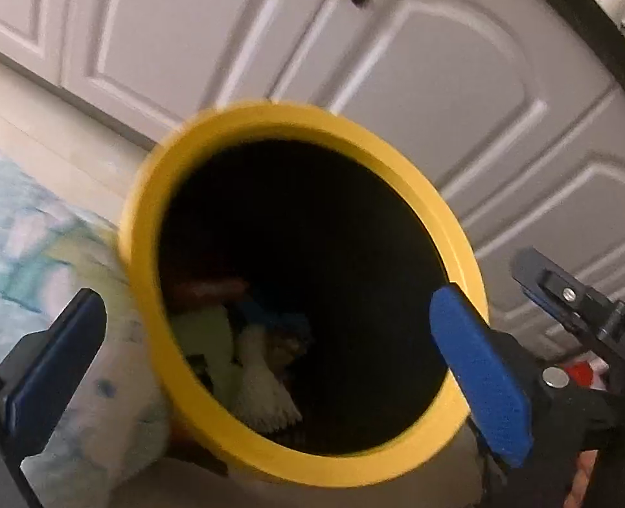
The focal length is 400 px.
### depth check: the spot at pixel (270, 204) vs the yellow bin at (302, 291), which is farther
yellow bin at (302, 291)

### depth check: the spot at pixel (369, 426) vs the spot at pixel (390, 334), which is farther
spot at pixel (390, 334)

### depth check: the spot at pixel (346, 481) vs the spot at pixel (546, 235), which is farther
spot at pixel (546, 235)

### depth check: the spot at pixel (25, 319) vs the spot at pixel (407, 109), which is farther
spot at pixel (407, 109)

### how far is it the spot at pixel (407, 109) to the spot at pixel (270, 204)
Give it in cm. Leave out the unit.
29.2

### How much is the distance from the spot at pixel (546, 235) to the yellow bin at (302, 291), in cm? Leave out the unit.
49.9

